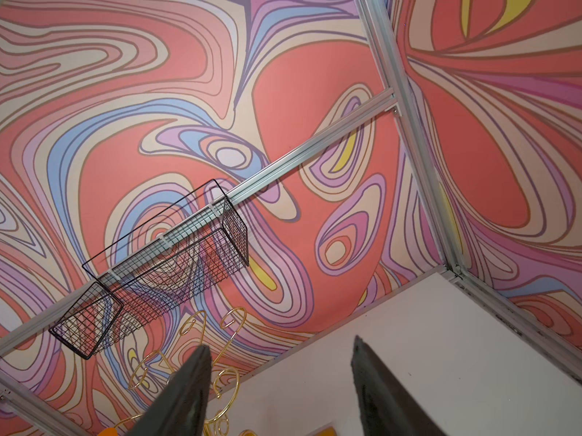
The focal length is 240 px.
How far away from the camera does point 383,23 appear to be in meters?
0.467

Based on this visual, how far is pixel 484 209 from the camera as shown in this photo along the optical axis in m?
0.491

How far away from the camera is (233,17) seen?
46.9 centimetres

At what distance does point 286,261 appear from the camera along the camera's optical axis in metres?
0.661

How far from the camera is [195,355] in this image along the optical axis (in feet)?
0.272

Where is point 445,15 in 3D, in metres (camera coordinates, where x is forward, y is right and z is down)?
(0.352, 0.215, -0.264)

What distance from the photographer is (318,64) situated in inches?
20.08

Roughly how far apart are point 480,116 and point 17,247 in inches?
38.49

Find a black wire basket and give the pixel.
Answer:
[168, 264]

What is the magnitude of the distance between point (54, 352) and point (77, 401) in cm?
17.9

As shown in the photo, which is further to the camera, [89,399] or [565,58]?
[89,399]

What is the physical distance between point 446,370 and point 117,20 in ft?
2.974

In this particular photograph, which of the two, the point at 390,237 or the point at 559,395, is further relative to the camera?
the point at 390,237

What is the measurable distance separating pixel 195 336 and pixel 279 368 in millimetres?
256

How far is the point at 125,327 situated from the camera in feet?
2.161

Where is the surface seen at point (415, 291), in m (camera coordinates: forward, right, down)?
(0.681, 0.336, 0.187)

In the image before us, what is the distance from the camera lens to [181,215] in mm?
588

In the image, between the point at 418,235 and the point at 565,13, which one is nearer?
the point at 565,13
